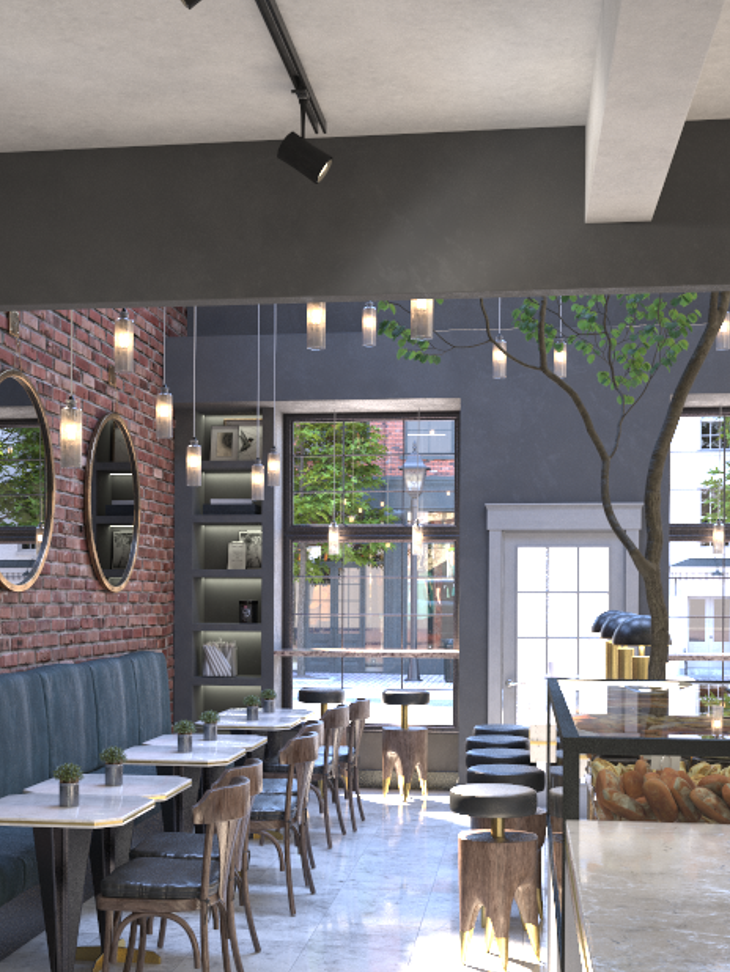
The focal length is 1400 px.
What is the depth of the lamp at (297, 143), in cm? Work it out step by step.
Edge pixels: (306, 102), (279, 160)
Real size ~ 17.8 cm
Apparent size = sqrt((306 - 279)**2 + (160 - 102)**2) = 64 px
Distance = focal length * real size / apparent size = 1400 * 17.8 / 64 = 389.4 cm
